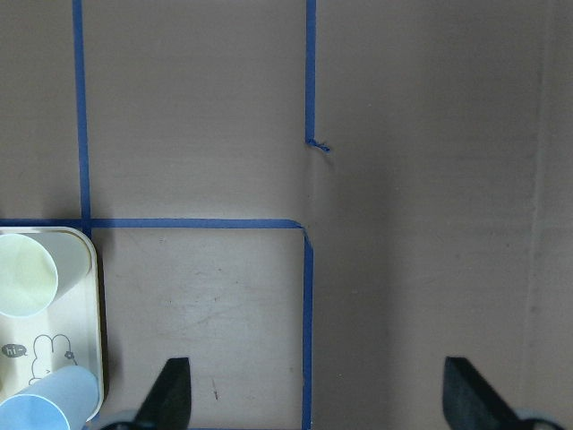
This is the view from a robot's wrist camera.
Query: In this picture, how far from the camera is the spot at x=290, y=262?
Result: 44.8 cm.
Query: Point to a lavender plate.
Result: Not in the image.
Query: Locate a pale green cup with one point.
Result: x=26, y=279
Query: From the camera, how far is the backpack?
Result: No backpack in view.
